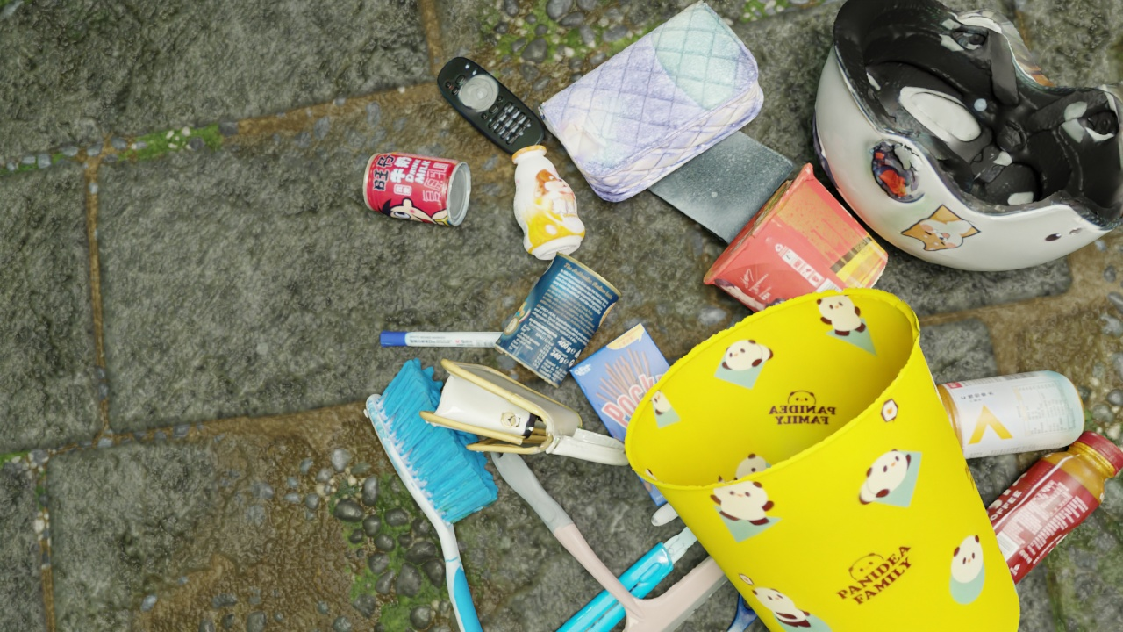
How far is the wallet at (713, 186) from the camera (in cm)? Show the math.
Opposite edges: (757, 141), (688, 216)
Real size ≈ 9.8 cm
Apparent size = √((757 - 688)² + (216 - 141)²) = 102 px
Focal length ≈ 810 px
Distance from the camera = focal length · real size / apparent size = 810 · 9.8 / 102 = 77.8 cm
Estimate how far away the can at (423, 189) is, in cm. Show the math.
Opposite edges: (363, 180), (470, 194)
Real size ≈ 10.9 cm
Apparent size = √((470 - 363)² + (194 - 180)²) = 108 px
Distance from the camera = focal length · real size / apparent size = 810 · 10.9 / 108 = 81.8 cm
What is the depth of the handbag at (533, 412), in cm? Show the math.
Opposite edges: (442, 366), (627, 458)
Real size ≈ 18.6 cm
Apparent size = √((627 - 442)² + (458 - 366)²) = 207 px
Distance from the camera = focal length · real size / apparent size = 810 · 18.6 / 207 = 72.8 cm
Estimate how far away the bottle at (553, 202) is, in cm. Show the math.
Opposite edges: (529, 146), (562, 253)
Real size ≈ 11.2 cm
Apparent size = √((562 - 529)² + (253 - 146)²) = 112 px
Distance from the camera = focal length · real size / apparent size = 810 · 11.2 / 112 = 81.0 cm
